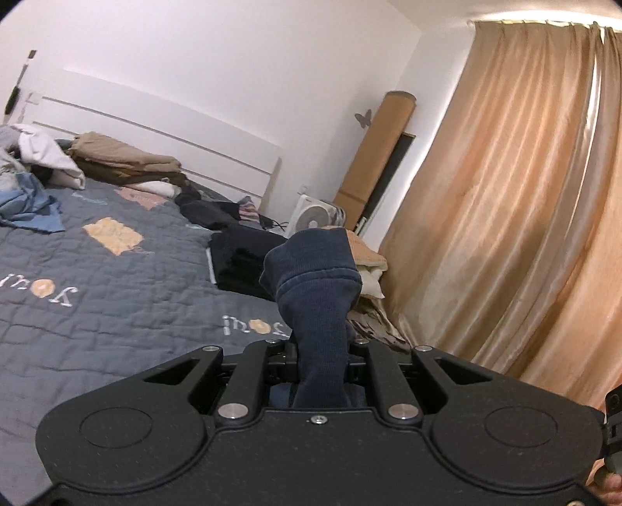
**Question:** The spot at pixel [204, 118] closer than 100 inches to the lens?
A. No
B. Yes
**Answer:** B

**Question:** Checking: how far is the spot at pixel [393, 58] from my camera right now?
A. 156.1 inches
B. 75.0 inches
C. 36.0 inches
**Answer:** B

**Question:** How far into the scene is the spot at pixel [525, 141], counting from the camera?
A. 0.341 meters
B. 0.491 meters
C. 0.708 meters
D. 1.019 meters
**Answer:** D

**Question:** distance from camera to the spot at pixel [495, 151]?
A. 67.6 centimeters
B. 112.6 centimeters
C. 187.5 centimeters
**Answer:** B

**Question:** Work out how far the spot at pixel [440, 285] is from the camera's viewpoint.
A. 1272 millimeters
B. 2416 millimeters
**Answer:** A

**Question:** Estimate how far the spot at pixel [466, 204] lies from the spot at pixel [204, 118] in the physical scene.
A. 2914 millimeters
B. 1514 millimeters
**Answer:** B

